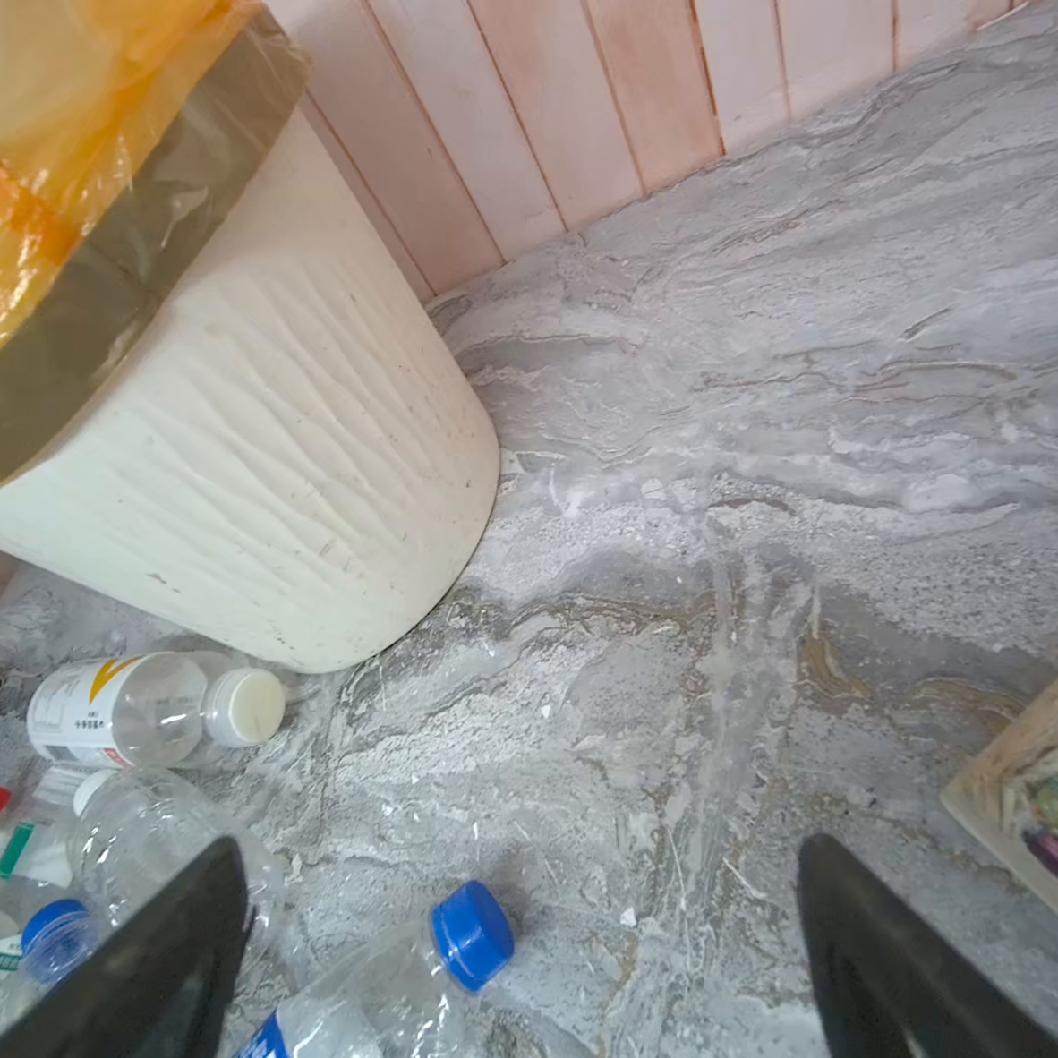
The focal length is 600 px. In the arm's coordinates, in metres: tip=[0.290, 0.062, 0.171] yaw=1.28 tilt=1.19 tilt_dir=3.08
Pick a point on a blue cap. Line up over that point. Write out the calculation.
Blue cap: at (473, 934)
Spot straight below the gripper: (739, 953)
Error right in the image ≈ -0.085 m
Error up in the image ≈ 0.007 m
Image right, in the arm's axes = (cos(yaw), sin(yaw)) = (cos(1.28), sin(1.28)) = (0.287, 0.958)
Image up, in the arm's axes = (-sin(yaw), cos(yaw)) = (-0.958, 0.287)
Move = error right * image right + error up * image up = -0.085 * (0.287, 0.958) + 0.007 * (-0.958, 0.287) = (-0.031, -0.079) m
Goal = tip + move = (0.290, 0.062) + (-0.031, -0.079) = (0.259, -0.017) m
Length of the move = sqrt((-0.031)^2 + (-0.079)^2) = 0.085 m
Lined up before the move (within 0.02 m)? 0.085 >= 0.02, so no
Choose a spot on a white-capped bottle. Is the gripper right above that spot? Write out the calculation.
White-capped bottle: at (157, 710)
Spot straight below the gripper: (739, 953)
Error right in the image ≈ -0.287 m
Error up in the image ≈ 0.119 m
Image right, in the arm's axes = (cos(yaw), sin(yaw)) = (cos(1.28), sin(1.28)) = (0.287, 0.958)
Image up, in the arm's axes = (-sin(yaw), cos(yaw)) = (-0.958, 0.287)
Move = error right * image right + error up * image up = -0.287 * (0.287, 0.958) + 0.119 * (-0.958, 0.287) = (-0.196, -0.241) m
Goal = tip + move = (0.290, 0.062) + (-0.196, -0.241) = (0.094, -0.179) m
Length of the move = sqrt((-0.196)^2 + (-0.241)^2) = 0.311 m
Lined up (within 0.02 m)? 0.311 >= 0.02, so no
